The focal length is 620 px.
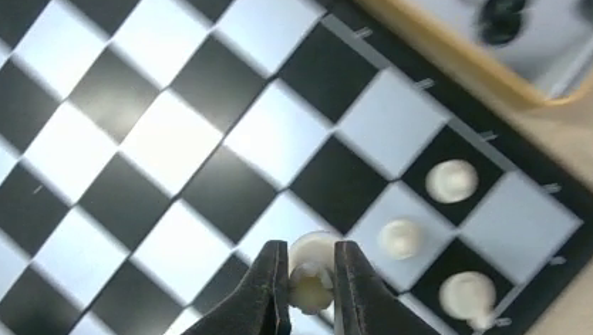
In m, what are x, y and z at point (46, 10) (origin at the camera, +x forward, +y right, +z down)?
(0.266, -0.105, -0.066)

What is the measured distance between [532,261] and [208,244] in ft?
0.423

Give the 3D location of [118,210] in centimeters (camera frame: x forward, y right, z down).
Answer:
(26.0, -7.4, 1.8)

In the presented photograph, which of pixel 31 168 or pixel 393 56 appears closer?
pixel 393 56

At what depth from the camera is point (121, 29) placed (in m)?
0.261

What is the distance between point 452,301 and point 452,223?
30mm

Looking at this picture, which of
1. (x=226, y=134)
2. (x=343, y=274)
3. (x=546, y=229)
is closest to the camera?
(x=343, y=274)

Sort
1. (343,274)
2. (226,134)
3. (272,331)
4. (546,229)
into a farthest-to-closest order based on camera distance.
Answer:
(226,134) → (546,229) → (343,274) → (272,331)

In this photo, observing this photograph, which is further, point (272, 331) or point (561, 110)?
point (561, 110)

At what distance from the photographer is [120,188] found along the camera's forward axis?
0.854 feet

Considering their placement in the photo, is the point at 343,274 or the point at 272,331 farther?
the point at 343,274

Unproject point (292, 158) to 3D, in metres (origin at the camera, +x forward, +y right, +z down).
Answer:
(0.249, -0.001, -0.003)

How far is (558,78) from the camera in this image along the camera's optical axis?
0.248 meters

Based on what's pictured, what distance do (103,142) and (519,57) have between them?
17.6 cm

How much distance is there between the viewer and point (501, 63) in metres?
0.252

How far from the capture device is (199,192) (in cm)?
25.5

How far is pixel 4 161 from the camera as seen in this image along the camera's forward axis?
10.57 inches

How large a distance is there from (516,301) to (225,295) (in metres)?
0.116

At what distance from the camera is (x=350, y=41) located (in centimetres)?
24.6

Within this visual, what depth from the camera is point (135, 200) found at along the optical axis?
0.259 metres

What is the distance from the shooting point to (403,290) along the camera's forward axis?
0.794 ft

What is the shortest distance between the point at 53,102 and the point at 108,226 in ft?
0.189

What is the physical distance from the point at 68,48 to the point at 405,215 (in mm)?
156
